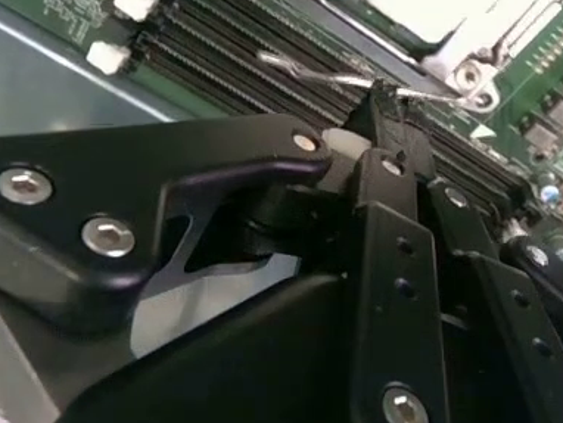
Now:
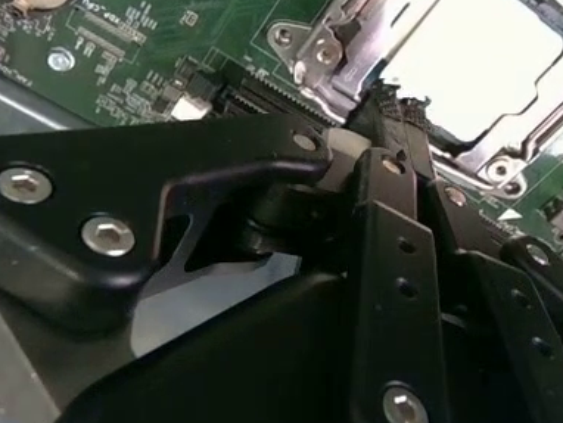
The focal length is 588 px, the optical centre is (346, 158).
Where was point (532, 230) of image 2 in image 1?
[506, 149]
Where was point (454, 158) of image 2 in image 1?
[419, 63]
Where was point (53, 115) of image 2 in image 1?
out of view
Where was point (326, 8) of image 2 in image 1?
out of view
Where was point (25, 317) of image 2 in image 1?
on the gripper
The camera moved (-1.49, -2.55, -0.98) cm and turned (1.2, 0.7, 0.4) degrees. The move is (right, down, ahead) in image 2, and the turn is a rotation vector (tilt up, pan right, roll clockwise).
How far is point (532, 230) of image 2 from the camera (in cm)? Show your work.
Match in image 1: (506, 149)
Lens distortion: small
Without the rotation = (506, 149) rotated by (-1.2, -0.7, -0.4) degrees = (498, 160)
Parallax in y = 160 - 230 = -70 px
Pixels from centre = 160 - 158 = 2 px
Depth = (focal length × move down - pixels from centre × move ahead) / parallax = (588 × (-2.55) - 2 × (-0.98)) / (-70) = (-1499.4 - (-1.96)) / (-70) = -1497.44 / (-70) = 21.4 cm
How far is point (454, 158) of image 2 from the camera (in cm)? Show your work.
Match in image 1: (419, 63)
Lens distortion: small
Without the rotation = (419, 63) rotated by (-1.2, -0.7, -0.4) degrees = (411, 75)
Parallax in y = 75 - 158 = -83 px
Pixels from centre = 75 - 158 = -83 px
Depth = (focal length × move down - pixels from centre × move ahead) / parallax = (588 × (-2.55) - (-83) × (-0.98)) / (-83) = (-1499.4 - 81.34) / (-83) = -1580.74 / (-83) = 19.0 cm
